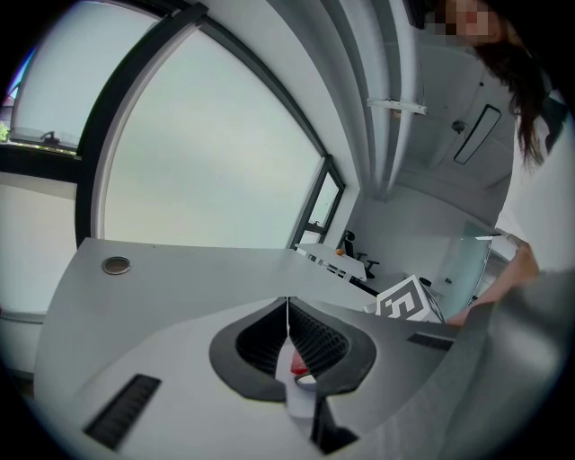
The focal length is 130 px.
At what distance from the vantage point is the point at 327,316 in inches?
2.90

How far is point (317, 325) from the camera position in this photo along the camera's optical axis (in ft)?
0.228

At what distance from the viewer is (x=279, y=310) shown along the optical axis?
0.093 meters

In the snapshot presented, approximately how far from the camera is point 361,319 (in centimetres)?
6.8

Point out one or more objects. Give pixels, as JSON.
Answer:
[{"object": "meat", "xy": [301, 365]}]

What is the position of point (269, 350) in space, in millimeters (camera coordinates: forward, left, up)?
(74, 13, -83)

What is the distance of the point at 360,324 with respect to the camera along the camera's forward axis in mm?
63

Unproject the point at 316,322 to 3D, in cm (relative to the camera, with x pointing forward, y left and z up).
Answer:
(7.1, -1.7, -5.5)

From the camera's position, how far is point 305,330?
79 mm

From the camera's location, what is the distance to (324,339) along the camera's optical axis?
0.207 feet

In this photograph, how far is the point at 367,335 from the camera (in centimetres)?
5.2
